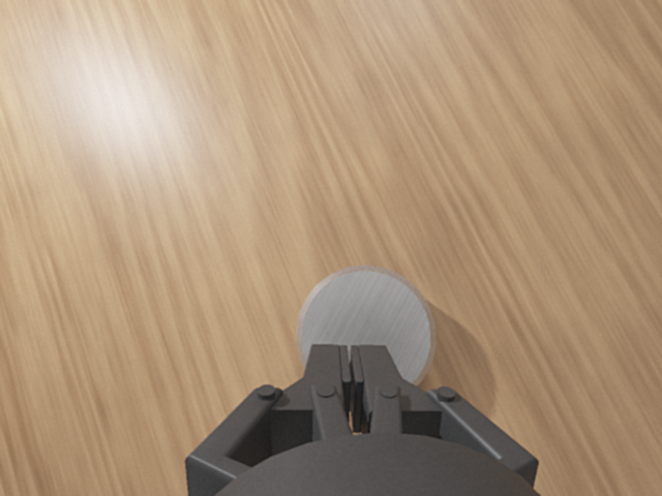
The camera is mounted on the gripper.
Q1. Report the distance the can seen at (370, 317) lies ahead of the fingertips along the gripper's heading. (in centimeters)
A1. 9.8 cm

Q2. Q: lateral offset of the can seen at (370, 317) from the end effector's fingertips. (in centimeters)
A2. 2.0 cm to the right

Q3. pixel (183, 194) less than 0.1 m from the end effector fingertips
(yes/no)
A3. No

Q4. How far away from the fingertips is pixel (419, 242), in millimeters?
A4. 159 mm

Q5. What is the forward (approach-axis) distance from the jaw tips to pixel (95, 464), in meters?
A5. 0.106 m

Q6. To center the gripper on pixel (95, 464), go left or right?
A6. Left

